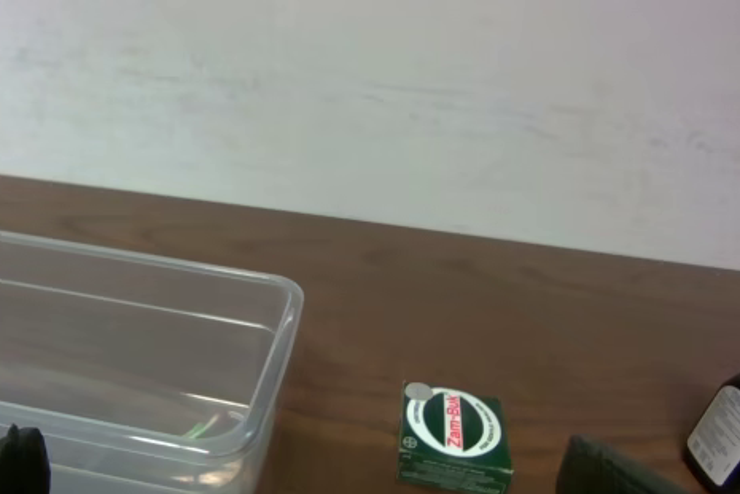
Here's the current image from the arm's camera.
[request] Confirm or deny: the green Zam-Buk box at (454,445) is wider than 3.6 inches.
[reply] No.
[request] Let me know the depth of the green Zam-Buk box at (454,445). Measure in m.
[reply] 0.292 metres.
